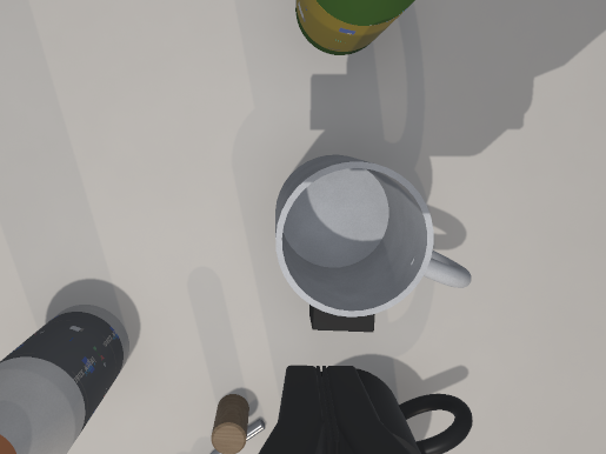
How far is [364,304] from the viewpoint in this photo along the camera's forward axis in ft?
0.895

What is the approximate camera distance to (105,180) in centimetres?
33.8

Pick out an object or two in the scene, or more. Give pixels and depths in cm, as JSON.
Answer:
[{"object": "cylinder", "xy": [231, 425], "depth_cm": 32.7}, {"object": "mug", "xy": [357, 236], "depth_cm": 34.8}]

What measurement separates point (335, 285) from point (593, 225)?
177mm

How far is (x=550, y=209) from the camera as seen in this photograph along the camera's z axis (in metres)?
0.356

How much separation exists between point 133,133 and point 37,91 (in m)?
0.062

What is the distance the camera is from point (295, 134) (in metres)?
0.340

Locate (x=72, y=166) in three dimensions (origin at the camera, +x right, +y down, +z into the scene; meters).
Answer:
(-0.143, -0.038, 0.336)

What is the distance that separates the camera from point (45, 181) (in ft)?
1.103

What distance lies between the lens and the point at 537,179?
0.352 meters

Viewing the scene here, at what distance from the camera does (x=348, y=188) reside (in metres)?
0.343

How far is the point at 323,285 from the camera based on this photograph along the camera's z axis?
302 mm

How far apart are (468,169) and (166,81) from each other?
0.635 ft

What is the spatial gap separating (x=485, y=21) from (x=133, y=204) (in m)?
0.240

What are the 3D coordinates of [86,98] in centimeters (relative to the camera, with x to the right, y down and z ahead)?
(-13.1, -7.8, 32.9)
